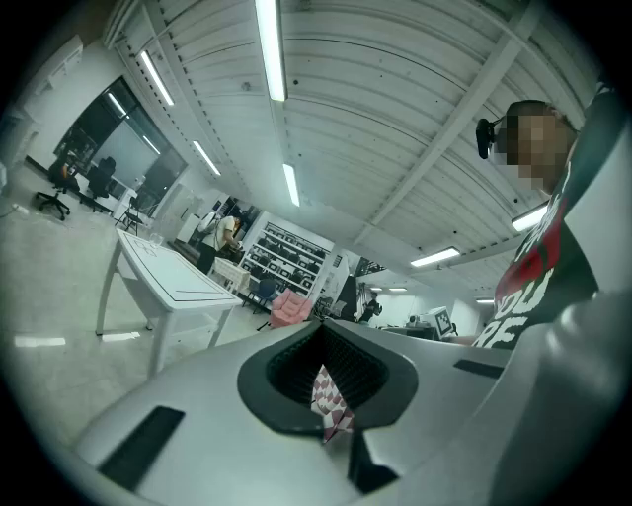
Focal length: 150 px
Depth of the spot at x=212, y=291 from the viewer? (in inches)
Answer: 32.1 in
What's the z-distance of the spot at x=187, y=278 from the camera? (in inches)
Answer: 28.7 in
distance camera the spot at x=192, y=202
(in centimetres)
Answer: 413.9 cm
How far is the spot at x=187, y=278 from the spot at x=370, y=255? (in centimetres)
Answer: 434.5 cm
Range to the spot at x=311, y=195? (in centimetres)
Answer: 330.9 cm
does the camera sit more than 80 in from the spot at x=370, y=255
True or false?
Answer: true
